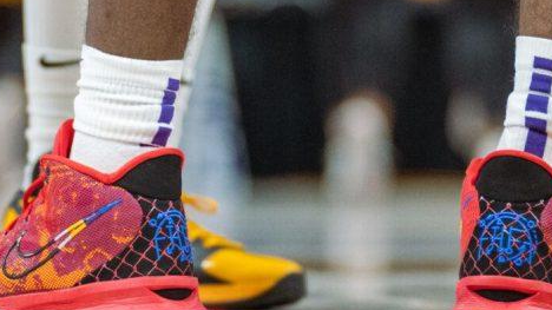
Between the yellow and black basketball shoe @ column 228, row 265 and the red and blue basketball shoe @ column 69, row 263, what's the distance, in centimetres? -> approx 42.6 centimetres
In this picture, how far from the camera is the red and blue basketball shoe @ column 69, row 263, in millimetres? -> 1931 millimetres or so.
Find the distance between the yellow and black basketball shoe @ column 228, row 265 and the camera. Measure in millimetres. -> 2341 millimetres, roughly.
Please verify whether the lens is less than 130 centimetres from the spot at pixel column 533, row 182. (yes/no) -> No.
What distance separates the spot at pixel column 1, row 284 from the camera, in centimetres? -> The camera is 194.8 centimetres from the spot at pixel column 1, row 284.
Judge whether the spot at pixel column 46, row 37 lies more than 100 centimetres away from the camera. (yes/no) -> Yes.
